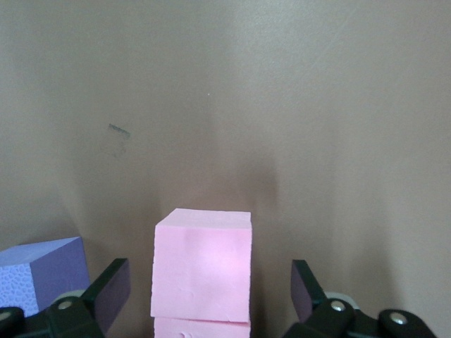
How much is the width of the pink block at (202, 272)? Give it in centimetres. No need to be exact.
6 centimetres.

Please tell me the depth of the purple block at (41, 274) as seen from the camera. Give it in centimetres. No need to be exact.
18 centimetres.

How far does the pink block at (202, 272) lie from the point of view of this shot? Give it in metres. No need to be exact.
0.17 metres.

